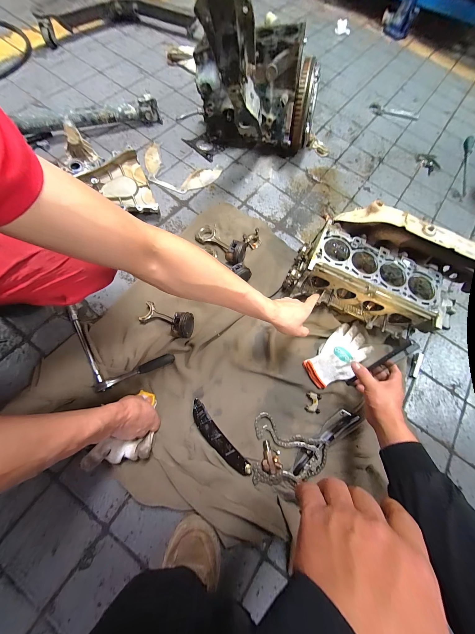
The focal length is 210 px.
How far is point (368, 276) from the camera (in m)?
0.515
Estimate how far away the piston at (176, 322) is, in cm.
58.2
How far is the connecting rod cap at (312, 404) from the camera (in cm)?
57.1
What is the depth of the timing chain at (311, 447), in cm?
52.4
